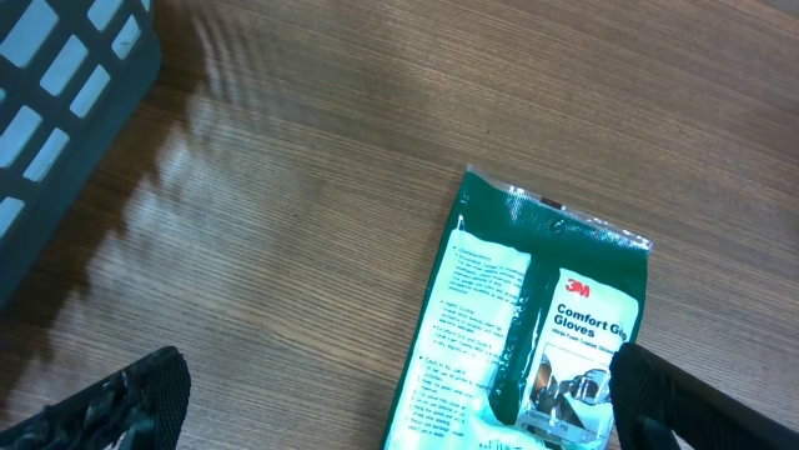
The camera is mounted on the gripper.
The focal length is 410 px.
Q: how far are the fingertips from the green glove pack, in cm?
16.5 cm

